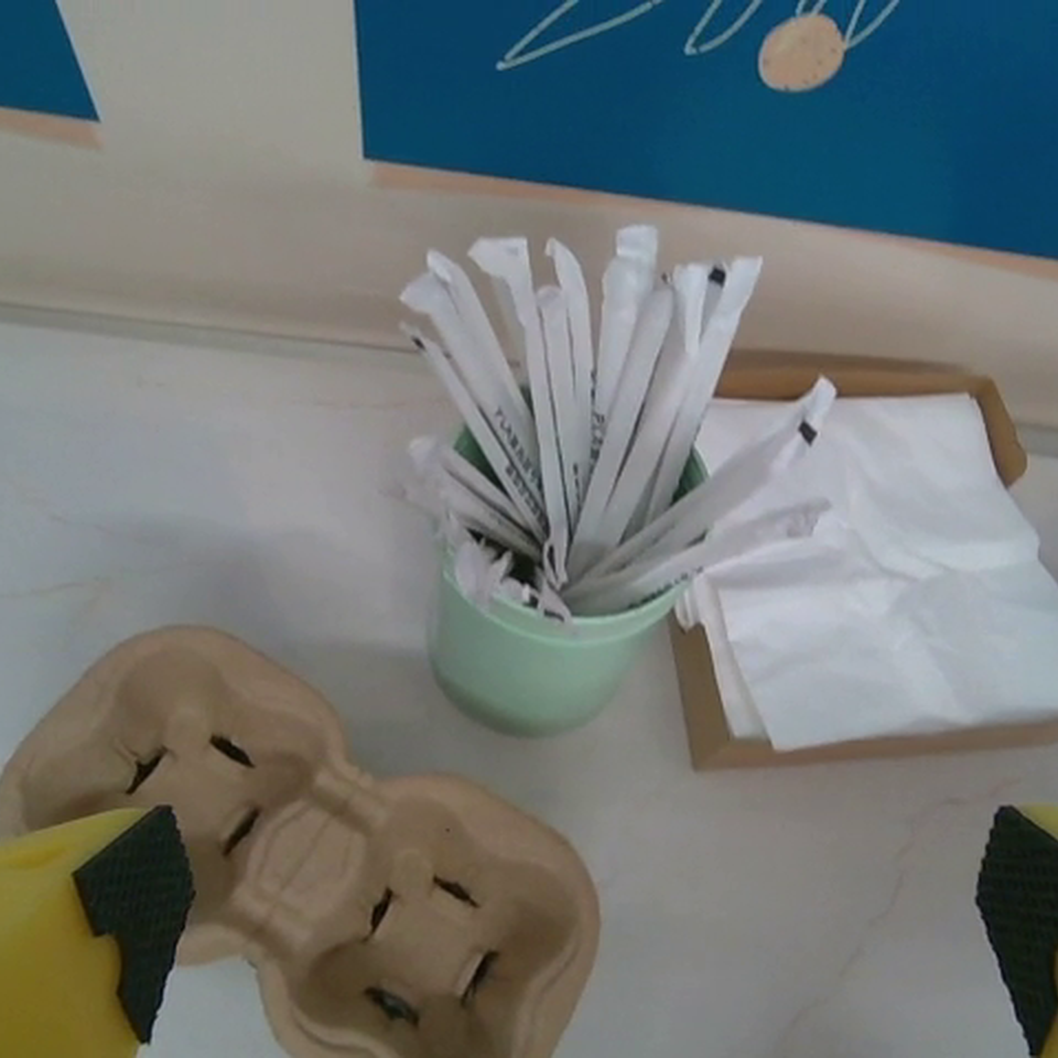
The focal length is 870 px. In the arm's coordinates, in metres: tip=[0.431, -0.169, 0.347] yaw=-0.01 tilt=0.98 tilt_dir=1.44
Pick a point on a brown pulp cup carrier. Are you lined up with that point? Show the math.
Brown pulp cup carrier: pixel (415, 920)
Spot straight below the gripper: (450, 972)
Gap right in the image ≈ -0.014 m
Gap up in the image ≈ 0.018 m
Image right, in the arm's axes = (cos(yaw), sin(yaw)) = (cos(-0.01), sin(-0.01)) = (1.000, -0.010)
Image up, in the arm's axes = (-sin(yaw), cos(yaw)) = (0.010, 1.000)
Move = gap right × image right + gap up × image up = -0.014 × (1.000, -0.010) + 0.018 × (0.010, 1.000) = (-0.014, 0.018) m
Target = tip + move = (0.431, -0.169) + (-0.014, 0.018) = (0.417, -0.151) m
Distance to move = √((-0.014)² + 0.018²) = 0.023 m
Lined up (within 0.02 m)? 0.023 ≥ 0.02, so no
